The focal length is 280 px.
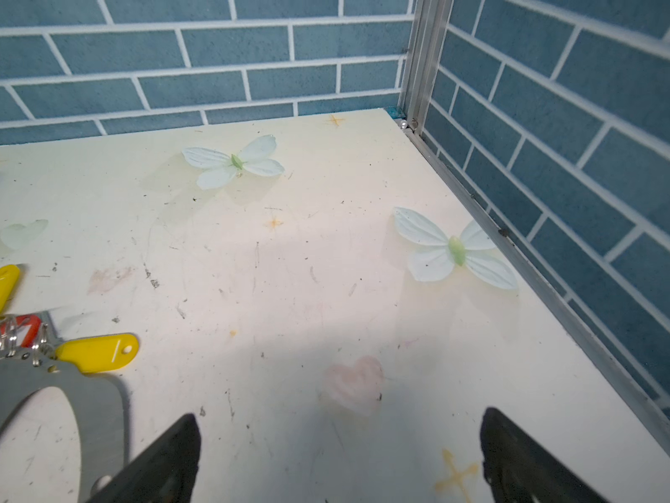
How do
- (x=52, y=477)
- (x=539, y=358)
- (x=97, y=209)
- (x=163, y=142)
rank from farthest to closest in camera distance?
(x=163, y=142)
(x=97, y=209)
(x=539, y=358)
(x=52, y=477)

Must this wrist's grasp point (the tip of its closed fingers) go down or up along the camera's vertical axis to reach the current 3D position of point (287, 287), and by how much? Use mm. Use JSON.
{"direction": "up", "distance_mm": 28}

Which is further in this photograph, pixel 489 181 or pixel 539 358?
pixel 489 181

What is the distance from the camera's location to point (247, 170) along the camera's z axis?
0.311 m

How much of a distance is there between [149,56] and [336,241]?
307 mm

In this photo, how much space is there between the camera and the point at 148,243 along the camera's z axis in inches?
9.40

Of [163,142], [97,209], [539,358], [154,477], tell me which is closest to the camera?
[154,477]

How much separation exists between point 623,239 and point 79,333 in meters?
0.408

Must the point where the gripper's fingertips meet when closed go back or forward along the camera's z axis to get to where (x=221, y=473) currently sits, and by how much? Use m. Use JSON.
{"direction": "forward", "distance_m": 0.048}

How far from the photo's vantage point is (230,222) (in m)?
0.258

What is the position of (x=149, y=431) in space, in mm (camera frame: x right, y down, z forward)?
(-102, 92, 151)

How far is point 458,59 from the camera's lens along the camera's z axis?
0.374m

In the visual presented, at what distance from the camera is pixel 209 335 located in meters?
0.188

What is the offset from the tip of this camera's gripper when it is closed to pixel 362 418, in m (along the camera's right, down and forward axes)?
(0.016, 0.035, 0.067)

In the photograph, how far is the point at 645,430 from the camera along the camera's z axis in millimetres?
161

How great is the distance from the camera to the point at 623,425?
0.162 metres

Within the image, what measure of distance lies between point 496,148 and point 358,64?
215 mm

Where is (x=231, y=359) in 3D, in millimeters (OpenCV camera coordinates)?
(-66, 65, 178)

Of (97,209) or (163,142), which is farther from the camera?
(163,142)

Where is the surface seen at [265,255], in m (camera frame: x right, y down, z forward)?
(-0.058, 0.004, 0.235)

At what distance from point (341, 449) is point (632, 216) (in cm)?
26.8

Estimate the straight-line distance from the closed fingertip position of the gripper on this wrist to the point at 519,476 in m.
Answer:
0.053

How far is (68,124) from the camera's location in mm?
358

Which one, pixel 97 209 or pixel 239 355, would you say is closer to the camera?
pixel 239 355

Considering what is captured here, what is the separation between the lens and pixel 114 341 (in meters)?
0.181

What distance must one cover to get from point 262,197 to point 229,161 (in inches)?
2.90

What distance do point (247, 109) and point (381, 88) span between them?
0.200 meters
